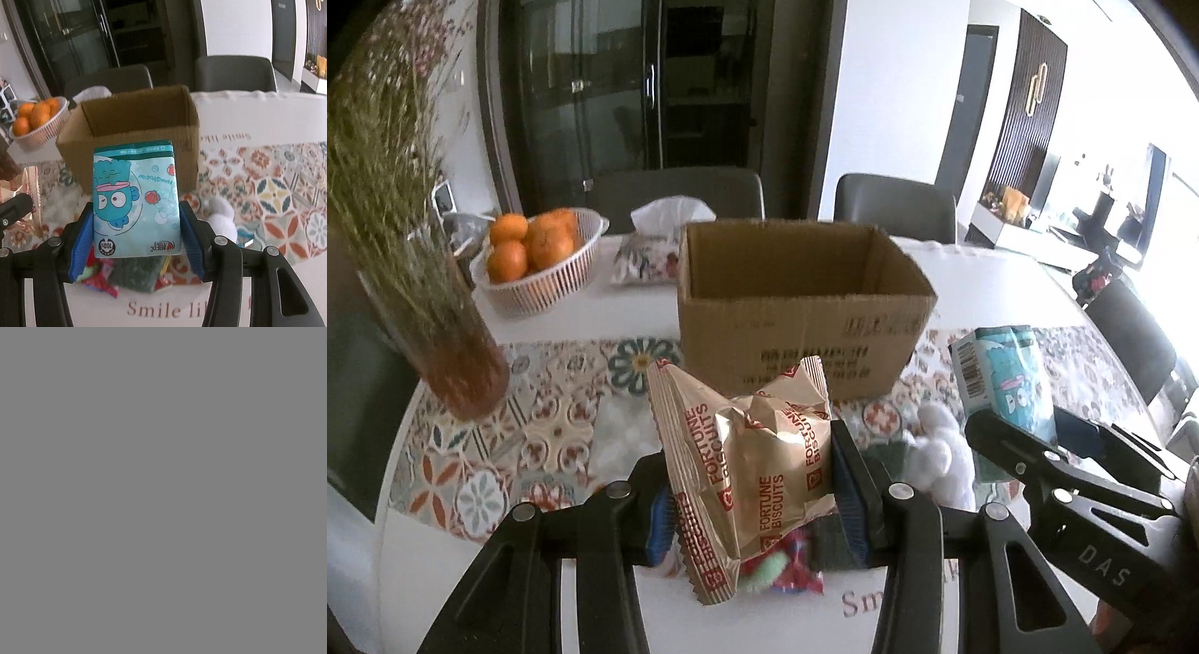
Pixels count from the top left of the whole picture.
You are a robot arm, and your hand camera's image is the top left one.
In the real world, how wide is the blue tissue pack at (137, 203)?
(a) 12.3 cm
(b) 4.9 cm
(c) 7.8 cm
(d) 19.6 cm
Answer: b
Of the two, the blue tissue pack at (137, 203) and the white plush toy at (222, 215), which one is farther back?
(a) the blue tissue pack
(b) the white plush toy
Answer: b
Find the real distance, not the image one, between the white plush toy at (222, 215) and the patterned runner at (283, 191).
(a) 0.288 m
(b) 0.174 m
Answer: b
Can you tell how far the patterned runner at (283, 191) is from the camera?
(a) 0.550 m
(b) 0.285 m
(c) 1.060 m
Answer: b
